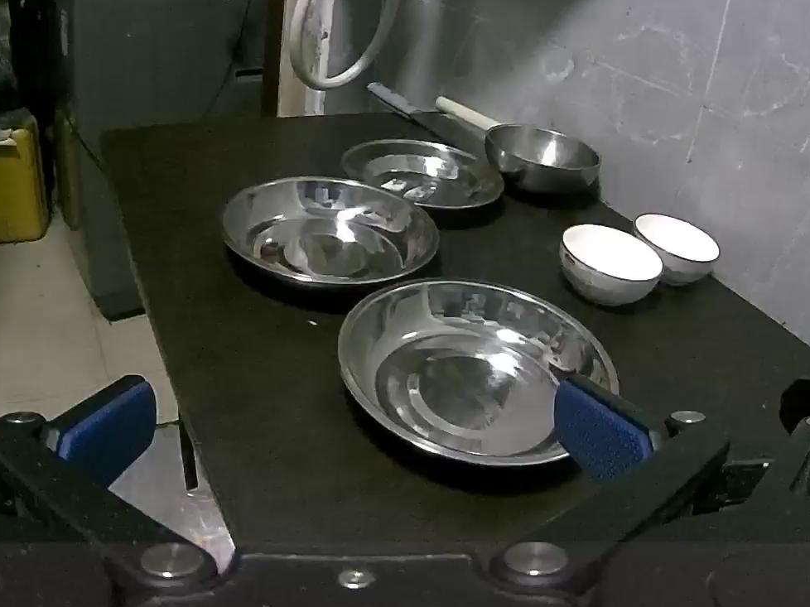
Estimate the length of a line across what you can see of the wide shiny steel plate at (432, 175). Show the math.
Actual span ≈ 16.3 cm
Edges: (346, 151), (501, 193)
Apparent span = √((501 - 346)² + (193 - 151)²) = 161 px
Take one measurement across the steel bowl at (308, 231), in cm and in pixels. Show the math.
Actual span ≈ 17.2 cm
Edges: (223, 232), (437, 232)
Apparent span = 437 - 223 = 214 px
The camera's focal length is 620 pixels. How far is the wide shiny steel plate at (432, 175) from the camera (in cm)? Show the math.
Distance = focal length · actual span / apparent span = 620 · 16.3 / 161 = 62.8 cm
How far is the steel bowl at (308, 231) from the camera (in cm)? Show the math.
Distance = focal length · actual span / apparent span = 620 · 17.2 / 214 = 49.8 cm
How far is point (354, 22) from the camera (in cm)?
97.4
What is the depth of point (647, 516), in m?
0.064
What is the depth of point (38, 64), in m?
1.479
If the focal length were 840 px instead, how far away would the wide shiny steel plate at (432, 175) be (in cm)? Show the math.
Distance = focal length · actual span / apparent span = 840 · 16.3 / 161 = 85.0 cm
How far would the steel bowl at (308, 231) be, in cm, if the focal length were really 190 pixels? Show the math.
Distance = focal length · actual span / apparent span = 190 · 17.2 / 214 = 15.3 cm
